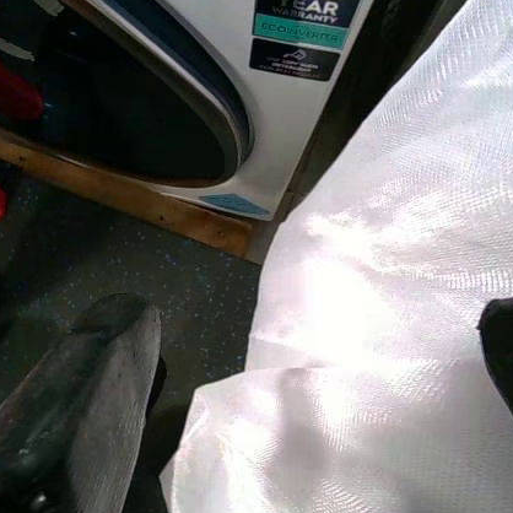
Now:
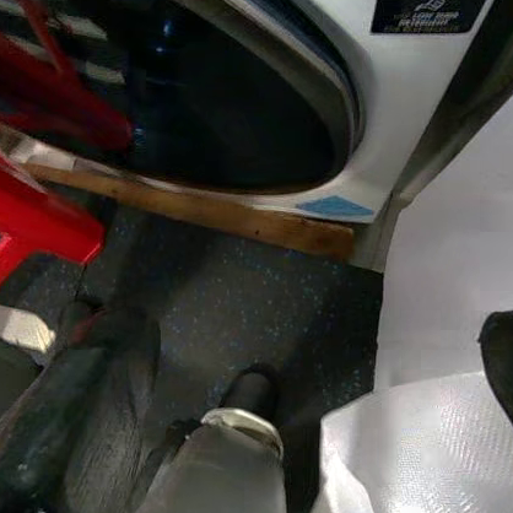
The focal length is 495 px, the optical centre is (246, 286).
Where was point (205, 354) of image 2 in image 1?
hidden
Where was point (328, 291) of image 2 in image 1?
[220, 281]
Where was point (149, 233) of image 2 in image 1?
[52, 207]
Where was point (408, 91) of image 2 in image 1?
[285, 118]
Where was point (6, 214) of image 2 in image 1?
out of view
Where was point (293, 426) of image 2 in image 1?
[176, 403]
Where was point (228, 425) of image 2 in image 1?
hidden
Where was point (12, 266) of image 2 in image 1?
out of view
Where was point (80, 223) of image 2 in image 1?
out of view
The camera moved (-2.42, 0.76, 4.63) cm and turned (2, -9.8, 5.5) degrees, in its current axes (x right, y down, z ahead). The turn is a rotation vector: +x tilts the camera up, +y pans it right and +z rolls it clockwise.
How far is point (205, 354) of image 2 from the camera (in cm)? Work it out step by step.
Match in image 1: hidden, so can't triangulate
Depth ≈ 66.2 cm
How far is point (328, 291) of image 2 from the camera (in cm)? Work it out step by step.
Match in image 1: (220, 281)
Lens distortion: small
Without the rotation = (220, 281) rotated by (-2, 9.8, -5.5) degrees = (305, 297)
Parallax in x = 305 − 328 = -23 px
Pixels from centre = 305 − 246 = 59 px
Depth = (focal length × move right − pixels from centre × move ahead) / parallax = (495 × (-2.42) − 59 × 4.63) / (-23) = (-1197.9 − 273.17) / (-23) = -1471.07 / (-23) = 64.0 cm
